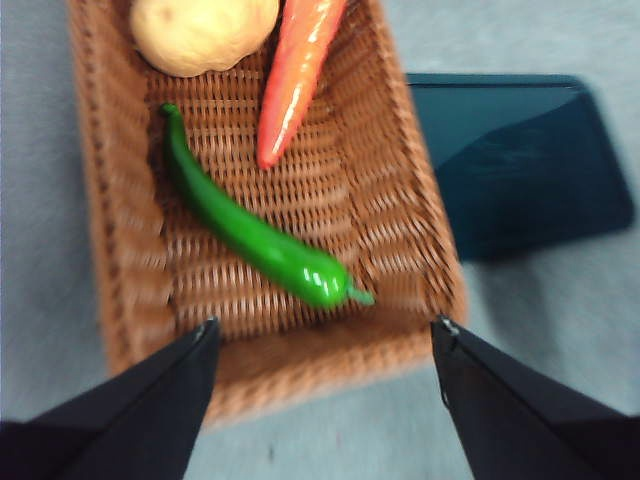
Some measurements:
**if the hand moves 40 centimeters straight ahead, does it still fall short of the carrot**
no

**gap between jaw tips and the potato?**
21.7 centimeters

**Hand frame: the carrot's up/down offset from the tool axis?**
up 6.9 centimeters

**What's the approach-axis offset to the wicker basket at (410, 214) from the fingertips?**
16.5 centimeters

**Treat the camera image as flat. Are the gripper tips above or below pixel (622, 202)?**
below

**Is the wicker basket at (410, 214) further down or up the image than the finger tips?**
up

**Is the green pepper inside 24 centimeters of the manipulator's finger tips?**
yes

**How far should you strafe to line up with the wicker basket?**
right 5.3 centimeters

